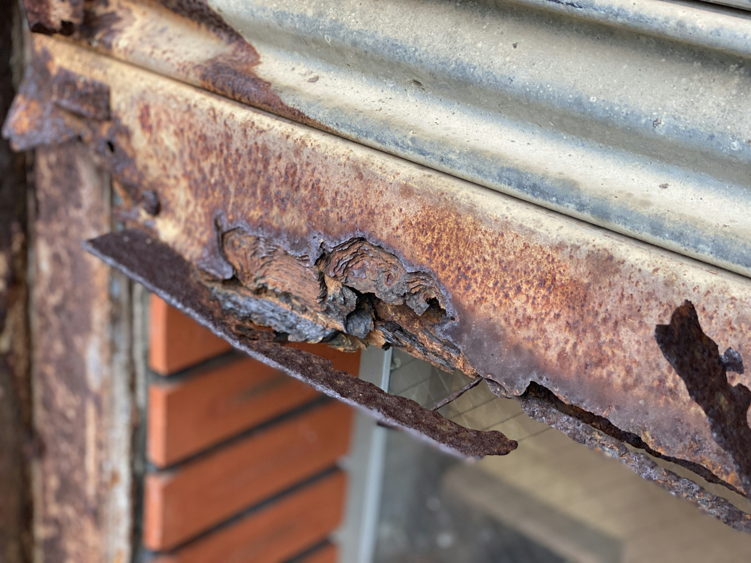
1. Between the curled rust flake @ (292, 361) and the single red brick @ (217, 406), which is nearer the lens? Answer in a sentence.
Looking at the single red brick @ (217, 406) and the curled rust flake @ (292, 361), what sits nearer the lens is the curled rust flake.
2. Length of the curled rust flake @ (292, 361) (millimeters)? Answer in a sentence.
In real life, the curled rust flake @ (292, 361) is about 235 millimeters long.
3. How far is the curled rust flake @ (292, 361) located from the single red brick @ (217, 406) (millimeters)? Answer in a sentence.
The 3D distance between the curled rust flake @ (292, 361) and the single red brick @ (217, 406) comes to 322 millimeters.
